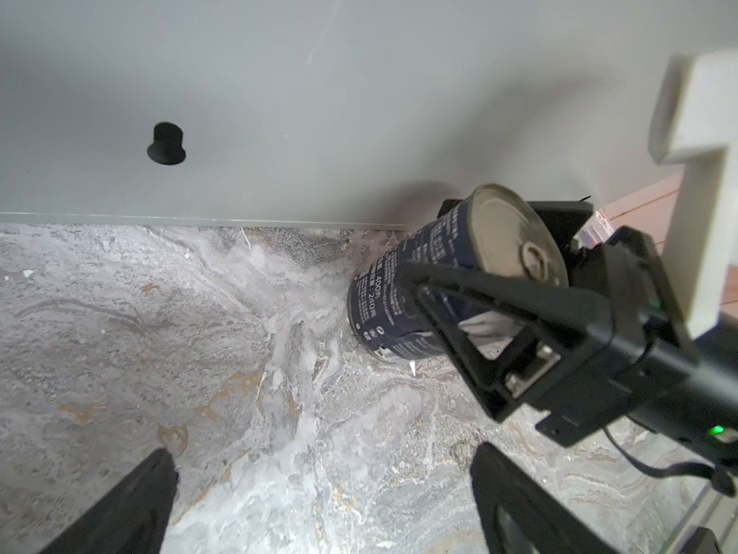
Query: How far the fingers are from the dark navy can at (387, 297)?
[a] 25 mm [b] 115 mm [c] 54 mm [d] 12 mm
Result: b
